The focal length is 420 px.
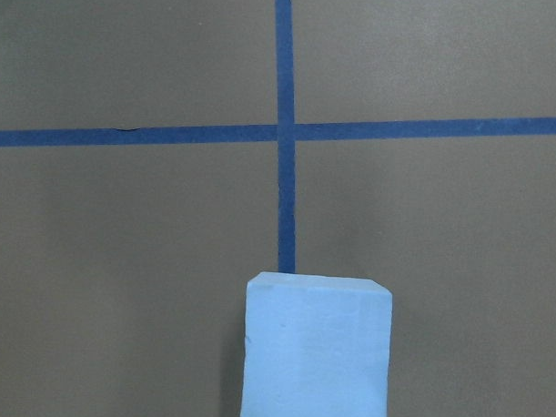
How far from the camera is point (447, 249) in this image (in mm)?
233

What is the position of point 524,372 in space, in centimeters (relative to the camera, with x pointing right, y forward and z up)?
(13.3, 22.6, -8.9)

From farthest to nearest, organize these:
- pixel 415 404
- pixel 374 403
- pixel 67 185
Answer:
pixel 67 185 → pixel 415 404 → pixel 374 403

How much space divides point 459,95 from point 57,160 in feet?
0.784

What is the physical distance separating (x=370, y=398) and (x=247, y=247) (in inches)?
4.12

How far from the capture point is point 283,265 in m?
0.239

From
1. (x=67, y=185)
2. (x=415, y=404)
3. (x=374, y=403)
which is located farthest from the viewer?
(x=67, y=185)

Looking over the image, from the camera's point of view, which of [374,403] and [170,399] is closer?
[374,403]

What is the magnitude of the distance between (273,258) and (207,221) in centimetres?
4.4

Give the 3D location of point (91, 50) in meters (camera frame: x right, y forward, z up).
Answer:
(-0.114, 0.256, 0.096)

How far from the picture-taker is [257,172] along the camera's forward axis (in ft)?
0.798

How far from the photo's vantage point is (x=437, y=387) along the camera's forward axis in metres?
0.228

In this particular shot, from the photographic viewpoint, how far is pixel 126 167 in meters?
0.249

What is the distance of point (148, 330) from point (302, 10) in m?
0.207

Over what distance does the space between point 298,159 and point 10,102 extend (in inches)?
7.13

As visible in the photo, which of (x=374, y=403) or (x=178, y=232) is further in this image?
(x=178, y=232)

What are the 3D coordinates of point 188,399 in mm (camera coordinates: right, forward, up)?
(-50, 237, -107)

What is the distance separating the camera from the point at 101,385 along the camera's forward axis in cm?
24.1

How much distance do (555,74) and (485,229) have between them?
0.097 metres

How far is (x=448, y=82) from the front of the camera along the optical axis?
0.239 m

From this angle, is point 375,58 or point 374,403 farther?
point 375,58

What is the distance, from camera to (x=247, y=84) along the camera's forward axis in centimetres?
24.7

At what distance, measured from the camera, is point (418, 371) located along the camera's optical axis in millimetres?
230
